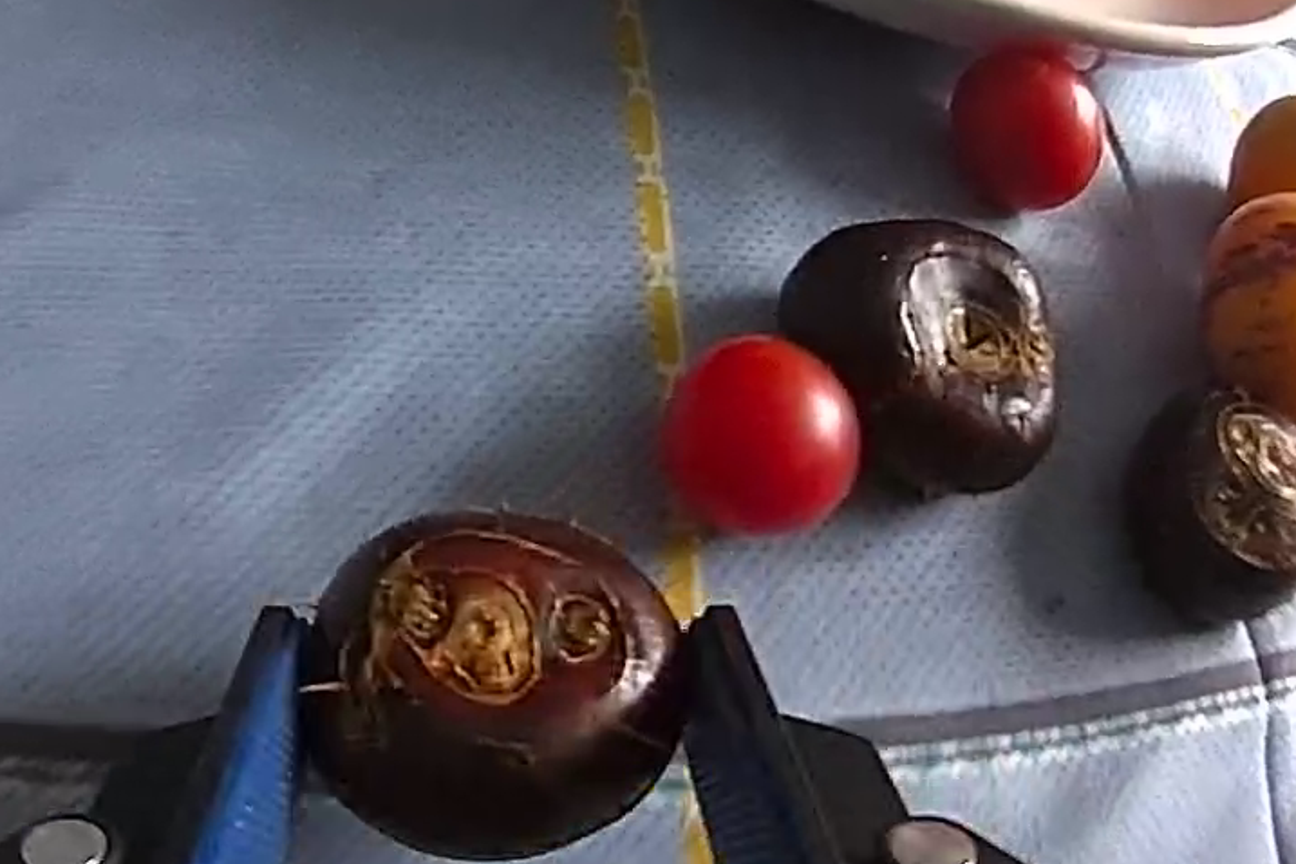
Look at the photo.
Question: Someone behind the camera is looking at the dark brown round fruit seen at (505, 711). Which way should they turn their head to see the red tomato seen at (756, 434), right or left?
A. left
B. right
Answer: B

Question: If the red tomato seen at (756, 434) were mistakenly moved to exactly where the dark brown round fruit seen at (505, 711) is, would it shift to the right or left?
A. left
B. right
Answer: A

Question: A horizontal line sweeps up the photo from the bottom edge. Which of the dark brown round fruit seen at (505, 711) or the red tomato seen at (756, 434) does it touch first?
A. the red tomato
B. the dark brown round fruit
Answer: B

